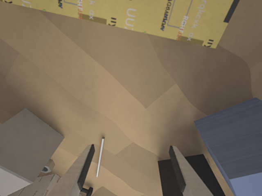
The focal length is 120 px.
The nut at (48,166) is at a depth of 0.137 metres.
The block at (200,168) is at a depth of 0.114 metres.
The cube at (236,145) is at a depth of 0.074 metres.
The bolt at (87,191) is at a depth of 0.165 metres.
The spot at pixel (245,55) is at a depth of 0.077 metres.
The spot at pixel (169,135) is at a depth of 0.115 metres.
